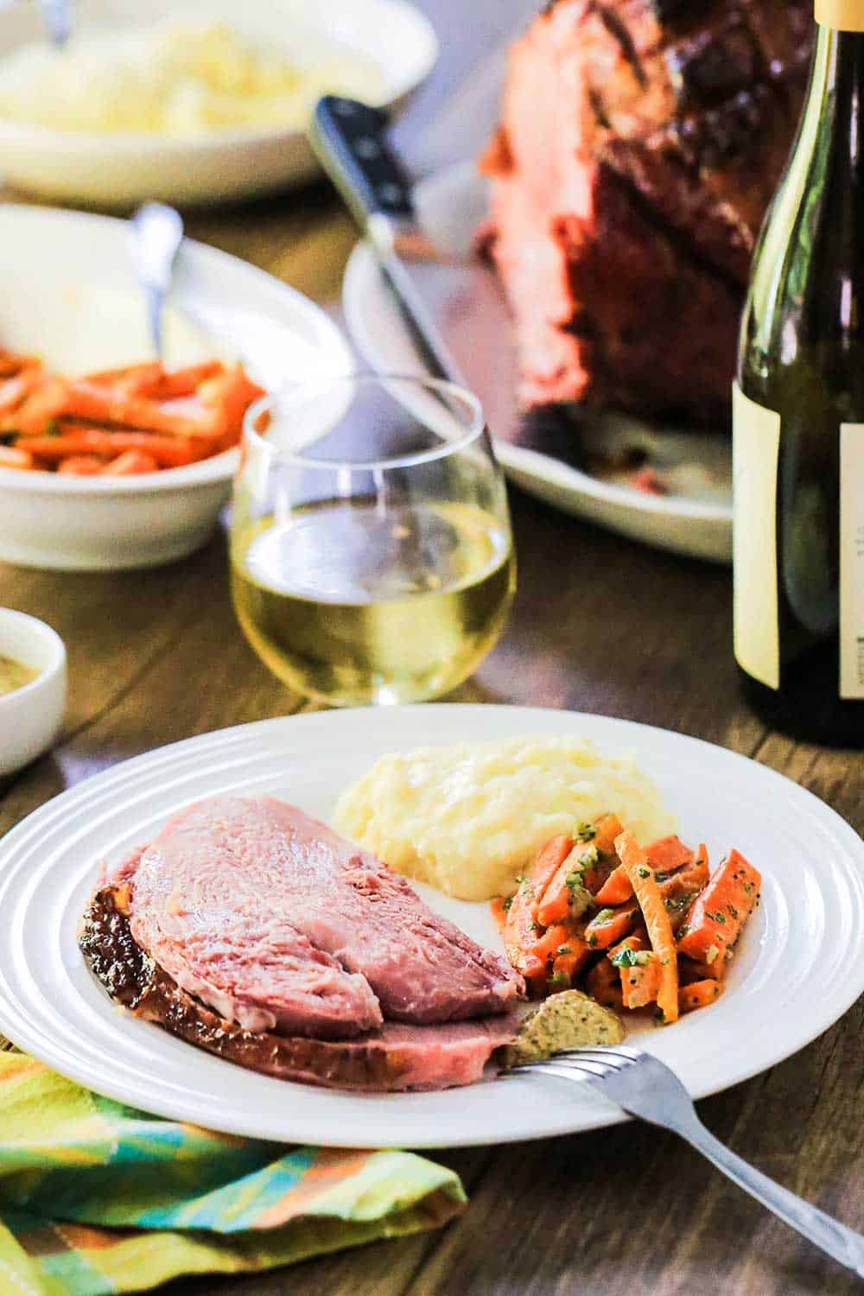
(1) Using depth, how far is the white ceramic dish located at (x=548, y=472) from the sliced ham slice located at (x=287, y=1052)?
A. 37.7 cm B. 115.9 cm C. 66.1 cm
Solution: A.
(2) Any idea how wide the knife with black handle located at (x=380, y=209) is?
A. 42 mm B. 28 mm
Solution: B.
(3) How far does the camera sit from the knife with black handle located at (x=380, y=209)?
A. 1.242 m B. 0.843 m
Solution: A.
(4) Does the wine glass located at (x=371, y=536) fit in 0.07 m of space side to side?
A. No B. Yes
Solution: A.
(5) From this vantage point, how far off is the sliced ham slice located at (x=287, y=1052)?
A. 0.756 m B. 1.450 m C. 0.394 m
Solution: A.
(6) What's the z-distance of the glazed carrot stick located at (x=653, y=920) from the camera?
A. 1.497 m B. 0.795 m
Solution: B.
